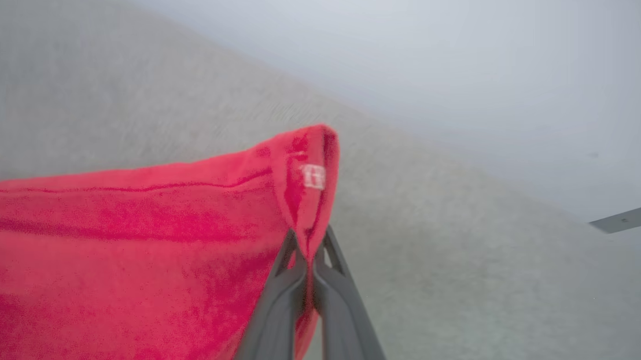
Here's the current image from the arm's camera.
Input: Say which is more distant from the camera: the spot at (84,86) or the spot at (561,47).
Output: spot at (561,47)
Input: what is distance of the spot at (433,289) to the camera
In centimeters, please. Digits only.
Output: 19.6
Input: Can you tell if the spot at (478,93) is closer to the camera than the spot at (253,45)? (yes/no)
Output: Yes.
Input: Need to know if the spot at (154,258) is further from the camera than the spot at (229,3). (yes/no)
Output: No.
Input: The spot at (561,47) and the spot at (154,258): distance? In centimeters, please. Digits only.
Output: 38.3
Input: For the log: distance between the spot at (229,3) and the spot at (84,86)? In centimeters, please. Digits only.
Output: 20.9
